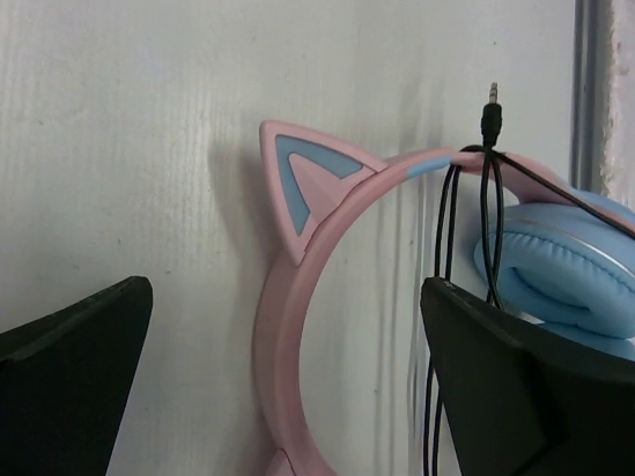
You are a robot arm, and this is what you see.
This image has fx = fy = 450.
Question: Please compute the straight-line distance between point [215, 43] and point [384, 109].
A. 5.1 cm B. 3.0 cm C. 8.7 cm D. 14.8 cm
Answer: C. 8.7 cm

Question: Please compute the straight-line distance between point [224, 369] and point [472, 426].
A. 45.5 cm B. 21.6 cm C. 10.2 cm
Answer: C. 10.2 cm

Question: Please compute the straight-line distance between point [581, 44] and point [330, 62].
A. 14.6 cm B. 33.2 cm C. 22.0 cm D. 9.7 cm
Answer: C. 22.0 cm

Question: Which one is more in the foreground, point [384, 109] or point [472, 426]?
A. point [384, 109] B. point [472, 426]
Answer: B. point [472, 426]

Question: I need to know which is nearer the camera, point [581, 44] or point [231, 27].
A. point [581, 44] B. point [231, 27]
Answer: B. point [231, 27]

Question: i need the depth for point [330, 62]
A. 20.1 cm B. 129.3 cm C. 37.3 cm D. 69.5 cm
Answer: A. 20.1 cm

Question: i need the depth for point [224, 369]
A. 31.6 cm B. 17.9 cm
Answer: B. 17.9 cm

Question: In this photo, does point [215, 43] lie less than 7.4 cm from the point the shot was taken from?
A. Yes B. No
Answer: B. No

